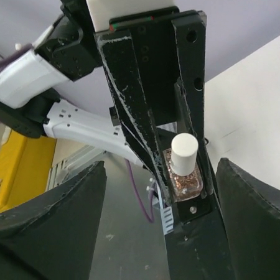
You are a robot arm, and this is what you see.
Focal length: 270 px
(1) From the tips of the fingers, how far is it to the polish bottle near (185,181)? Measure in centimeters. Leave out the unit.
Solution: 3.8
